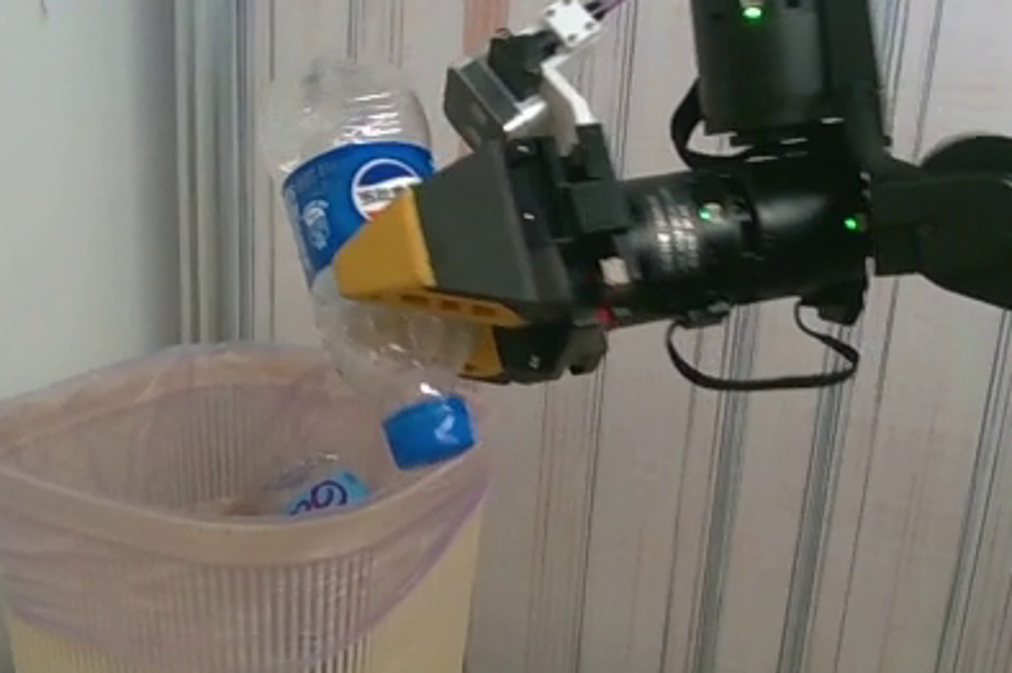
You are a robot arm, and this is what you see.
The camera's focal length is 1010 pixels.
Q1. Is the bin @ 286,651 closest to the left or right edge of the photo?
1: left 2: right
A1. 1: left

Q2. Hooking the bin @ 286,651 and towing it rightward across the picture would take it which way, toward the centre or away from the centre?
1: away from the centre 2: toward the centre
A2. 2: toward the centre

